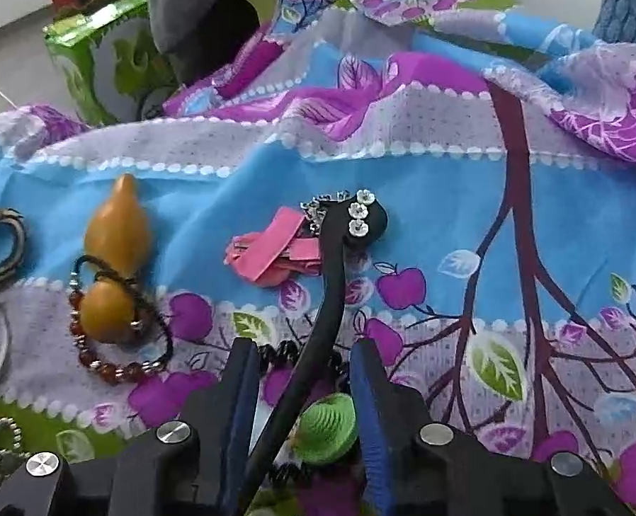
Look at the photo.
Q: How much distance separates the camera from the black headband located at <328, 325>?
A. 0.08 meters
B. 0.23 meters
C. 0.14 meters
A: C.
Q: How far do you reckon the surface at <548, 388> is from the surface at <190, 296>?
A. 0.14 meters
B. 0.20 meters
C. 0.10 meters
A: A.
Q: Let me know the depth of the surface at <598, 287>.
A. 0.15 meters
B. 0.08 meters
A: A.
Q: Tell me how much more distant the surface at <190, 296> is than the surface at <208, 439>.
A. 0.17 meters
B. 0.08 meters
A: B.
